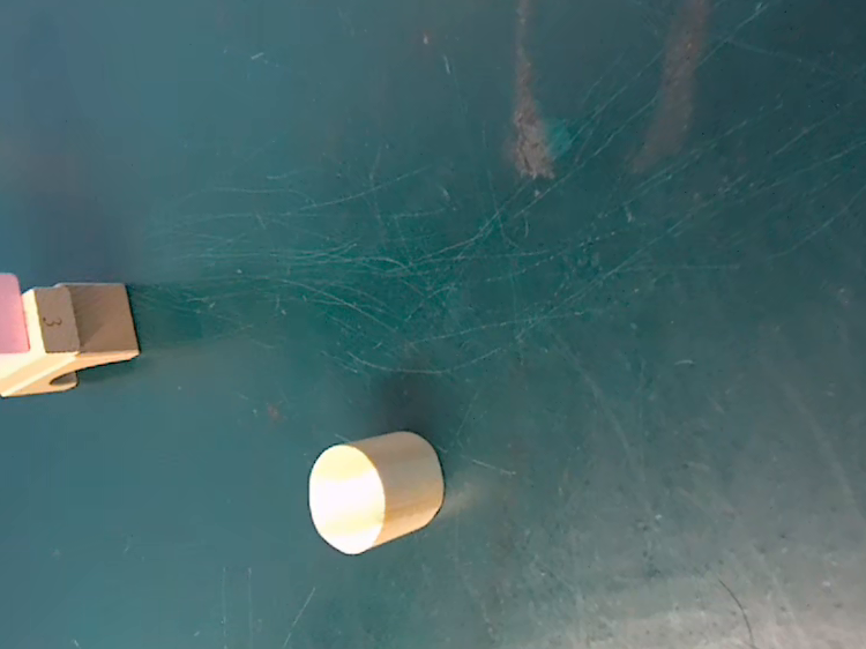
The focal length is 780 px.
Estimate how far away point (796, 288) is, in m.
0.19
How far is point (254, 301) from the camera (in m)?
0.29
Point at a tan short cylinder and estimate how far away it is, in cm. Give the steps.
Pixel: (376, 483)
Edges: (311, 507), (443, 478)
Apparent size = sqrt((443 - 311)**2 + (507 - 478)**2) = 135 px
Actual size ~ 4.1 cm
Depth = focal length * actual size / apparent size = 780 * 4.1 / 135 = 23.7 cm
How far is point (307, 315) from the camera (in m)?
0.28
